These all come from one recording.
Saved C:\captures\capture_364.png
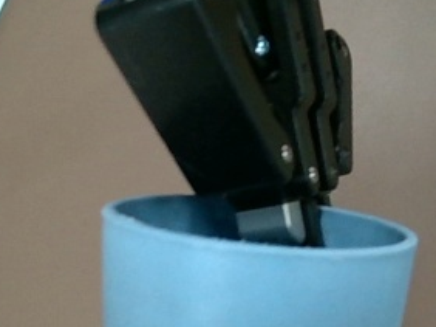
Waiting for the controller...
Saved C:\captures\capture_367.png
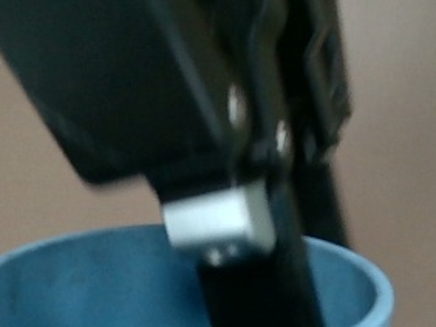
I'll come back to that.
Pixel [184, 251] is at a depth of 11.5 centimeters.
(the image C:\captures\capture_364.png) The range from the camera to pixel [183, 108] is 16.5 centimeters.
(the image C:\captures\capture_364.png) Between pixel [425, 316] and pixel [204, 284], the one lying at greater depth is pixel [425, 316].
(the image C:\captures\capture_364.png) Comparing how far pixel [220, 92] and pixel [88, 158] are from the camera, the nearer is pixel [220, 92].
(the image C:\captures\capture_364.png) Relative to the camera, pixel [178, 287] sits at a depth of 13.6 centimeters.
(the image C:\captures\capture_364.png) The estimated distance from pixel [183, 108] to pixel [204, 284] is 5.3 centimeters.
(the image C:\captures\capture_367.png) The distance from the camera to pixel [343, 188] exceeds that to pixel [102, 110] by 44.3 centimeters.
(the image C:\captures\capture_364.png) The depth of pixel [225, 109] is 16.2 centimeters.
